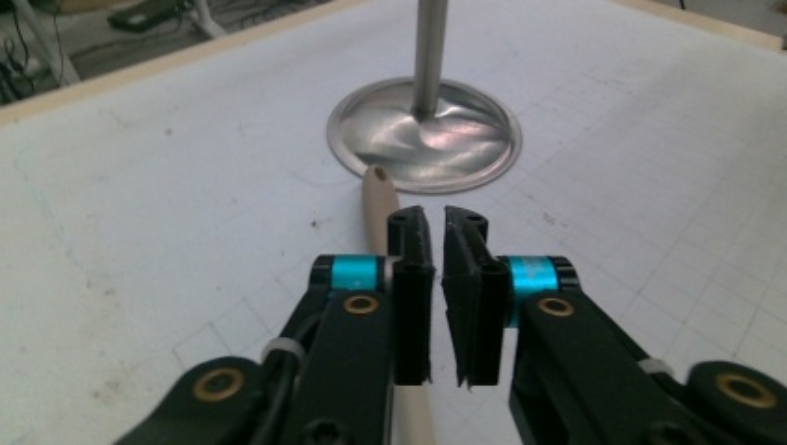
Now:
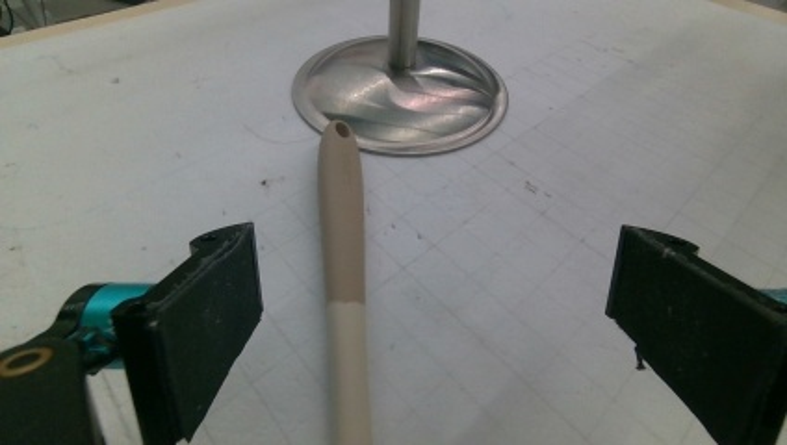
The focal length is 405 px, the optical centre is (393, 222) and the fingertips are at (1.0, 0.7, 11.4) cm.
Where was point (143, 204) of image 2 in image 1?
[212, 248]
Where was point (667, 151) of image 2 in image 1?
[668, 179]
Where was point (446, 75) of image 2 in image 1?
[464, 112]
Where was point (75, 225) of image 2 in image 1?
[155, 269]
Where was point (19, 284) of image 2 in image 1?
[118, 324]
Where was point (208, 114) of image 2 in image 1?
[255, 160]
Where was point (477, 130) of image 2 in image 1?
[497, 167]
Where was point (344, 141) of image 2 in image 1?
[383, 185]
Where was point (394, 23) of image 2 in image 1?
[420, 74]
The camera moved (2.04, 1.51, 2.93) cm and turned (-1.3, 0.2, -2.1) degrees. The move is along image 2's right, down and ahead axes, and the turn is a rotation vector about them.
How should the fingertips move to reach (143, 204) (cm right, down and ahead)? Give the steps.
In image 1: (212, 248)
Lens distortion: small
With the camera's turn undone = (212, 248) rotated by (1.3, -0.2, 2.1) degrees = (210, 232)
Disparity in x = 210 - 143 = 67 px
Pixels from centre = 210 - 393 = -183 px
Depth = (focal length * move right - pixels from centre * move ahead) / disparity = (405 * 2.04 - (-183) * 2.93) / 67 = (826.2 - (-536.19)) / 67 = 1362.39 / 67 = 20.3 cm
Right of the camera ≈ -12.7 cm
Down from the camera ≈ -0.9 cm
From the fingertips = (right, down, depth) - fingertips = (-12.7, -0.9, 20.3) - (1.0, 0.7, 11.4) = (-13.7, -1.6, 8.9) cm
If I closed now, would that point be between the fingertips? no
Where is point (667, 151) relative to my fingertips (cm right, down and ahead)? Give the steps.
In image 1: (668, 179)
Lens distortion: small
With the camera's turn undone = (668, 179) rotated by (1.3, -0.2, 2.1) degrees = (668, 180)
Disparity in y = 180 - 151 = 29 px
Pixels from centre = 180 - 222 = -42 px
Depth = (focal length * move down - pixels from centre * move ahead) / disparity = (405 * 1.51 - (-42) * 2.93) / 29 = (611.55 - (-123.06)) / 29 = 734.61 / 29 = 25.3 cm
Right of the camera ≈ 17.3 cm
Down from the camera ≈ -4.5 cm
From the fingertips = (right, down, depth) - fingertips = (17.3, -4.5, 25.3) - (1.0, 0.7, 11.4) = (16.3, -5.2, 13.9) cm
If I closed now, would that point be between the fingertips? no
